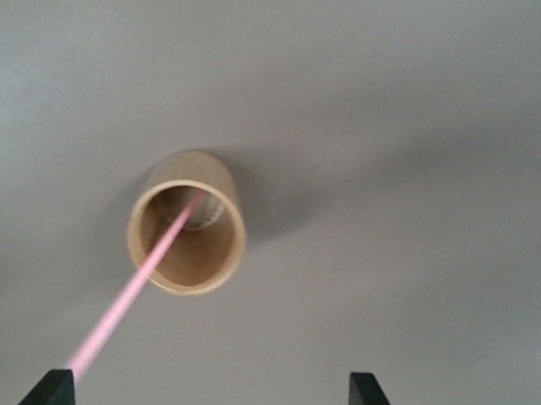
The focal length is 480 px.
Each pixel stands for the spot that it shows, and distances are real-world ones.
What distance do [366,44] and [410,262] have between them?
219 millimetres

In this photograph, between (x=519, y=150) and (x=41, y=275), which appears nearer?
(x=41, y=275)

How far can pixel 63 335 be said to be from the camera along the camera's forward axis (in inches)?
18.26

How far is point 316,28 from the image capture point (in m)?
0.42

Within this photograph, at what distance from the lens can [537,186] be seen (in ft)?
1.59

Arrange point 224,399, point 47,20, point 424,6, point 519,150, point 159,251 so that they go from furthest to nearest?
point 224,399, point 519,150, point 424,6, point 47,20, point 159,251

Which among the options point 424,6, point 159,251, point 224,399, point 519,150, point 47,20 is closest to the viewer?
point 159,251

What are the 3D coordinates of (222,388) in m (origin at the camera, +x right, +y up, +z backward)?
(-0.052, -0.200, -0.504)

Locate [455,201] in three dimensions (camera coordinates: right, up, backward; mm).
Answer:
(182, 1, -479)

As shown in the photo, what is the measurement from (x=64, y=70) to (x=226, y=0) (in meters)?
0.15

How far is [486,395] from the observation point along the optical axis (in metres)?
0.55

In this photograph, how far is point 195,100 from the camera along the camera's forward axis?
16.50 inches

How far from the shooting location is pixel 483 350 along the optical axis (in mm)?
533

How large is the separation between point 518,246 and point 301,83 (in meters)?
0.28

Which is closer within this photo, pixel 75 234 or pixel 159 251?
pixel 159 251

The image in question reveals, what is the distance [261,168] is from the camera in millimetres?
444

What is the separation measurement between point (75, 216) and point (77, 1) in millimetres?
185

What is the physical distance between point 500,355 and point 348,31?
15.37 inches

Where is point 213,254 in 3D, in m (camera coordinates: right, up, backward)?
(-0.045, -0.041, -0.373)

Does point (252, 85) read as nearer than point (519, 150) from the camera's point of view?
Yes

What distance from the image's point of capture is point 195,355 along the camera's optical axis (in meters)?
0.49

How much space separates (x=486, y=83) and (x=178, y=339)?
0.39 m

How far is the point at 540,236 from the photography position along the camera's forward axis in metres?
0.50
